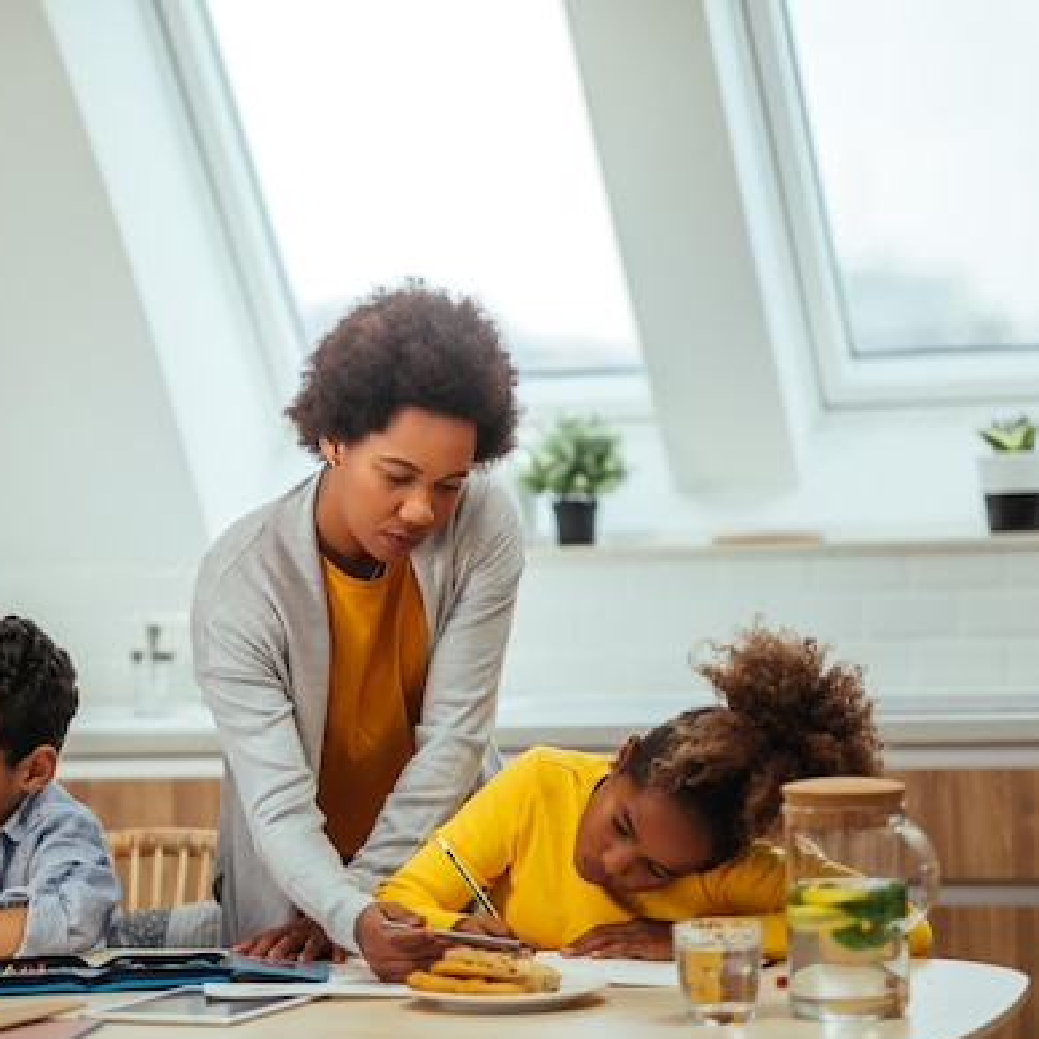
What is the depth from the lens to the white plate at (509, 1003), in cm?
257.6
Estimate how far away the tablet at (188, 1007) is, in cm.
264.5
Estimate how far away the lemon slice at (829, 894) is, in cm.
250.4
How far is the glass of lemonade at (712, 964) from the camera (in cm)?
247.3
